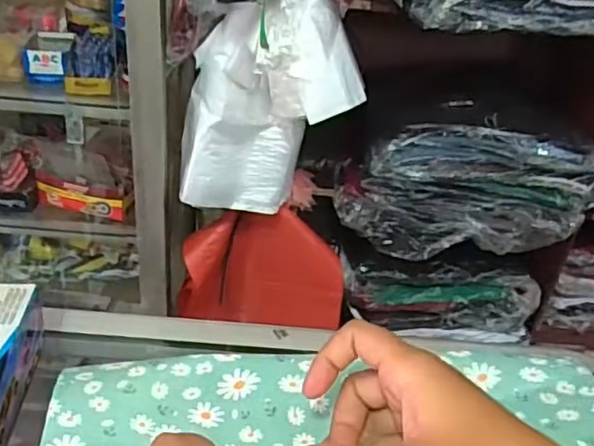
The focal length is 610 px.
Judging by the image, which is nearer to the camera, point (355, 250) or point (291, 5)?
point (291, 5)

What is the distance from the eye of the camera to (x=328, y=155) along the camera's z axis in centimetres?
106.0

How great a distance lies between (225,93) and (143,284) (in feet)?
1.165

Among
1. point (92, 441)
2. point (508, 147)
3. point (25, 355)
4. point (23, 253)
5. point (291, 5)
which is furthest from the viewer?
point (23, 253)

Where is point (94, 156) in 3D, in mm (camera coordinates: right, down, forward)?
(-317, -104, 948)

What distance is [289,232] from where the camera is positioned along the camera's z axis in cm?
102.5

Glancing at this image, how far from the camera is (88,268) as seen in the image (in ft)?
3.857

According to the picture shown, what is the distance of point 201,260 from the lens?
100.9 cm

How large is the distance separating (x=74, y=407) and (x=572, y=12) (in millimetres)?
800

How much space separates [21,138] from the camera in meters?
1.082

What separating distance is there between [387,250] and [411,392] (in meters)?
0.804

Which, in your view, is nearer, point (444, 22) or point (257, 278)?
point (444, 22)

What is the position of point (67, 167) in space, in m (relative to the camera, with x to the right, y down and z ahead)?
(-0.370, -0.089, 0.973)

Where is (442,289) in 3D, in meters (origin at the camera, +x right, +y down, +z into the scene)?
(0.270, 0.123, 1.145)

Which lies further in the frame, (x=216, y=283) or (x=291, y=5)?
(x=216, y=283)

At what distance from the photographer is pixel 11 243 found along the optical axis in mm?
1221

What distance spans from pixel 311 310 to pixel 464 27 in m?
0.539

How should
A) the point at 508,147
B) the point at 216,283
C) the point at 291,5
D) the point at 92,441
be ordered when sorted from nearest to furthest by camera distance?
the point at 92,441, the point at 291,5, the point at 508,147, the point at 216,283

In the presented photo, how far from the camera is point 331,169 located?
104.9 cm

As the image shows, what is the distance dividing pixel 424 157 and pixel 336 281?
0.881ft

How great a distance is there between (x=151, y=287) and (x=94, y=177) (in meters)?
0.199

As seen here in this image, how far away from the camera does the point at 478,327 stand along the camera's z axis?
1167 mm

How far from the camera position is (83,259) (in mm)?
1192
